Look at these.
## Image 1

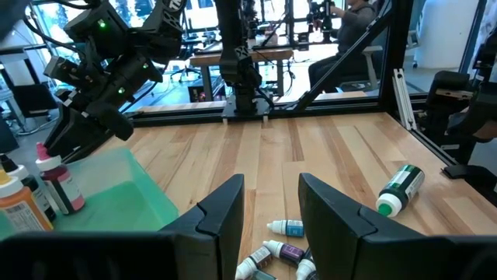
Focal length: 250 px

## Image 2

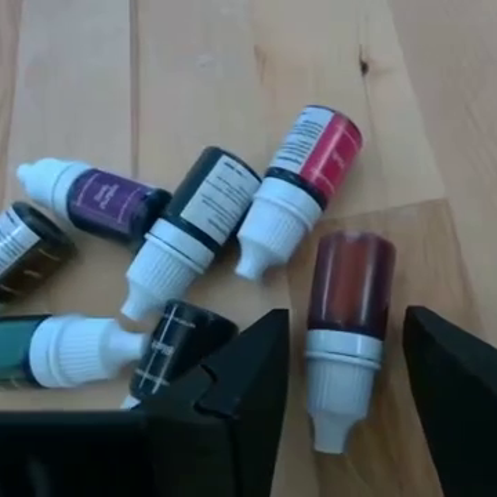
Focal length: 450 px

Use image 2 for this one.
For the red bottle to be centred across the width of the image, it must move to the left.
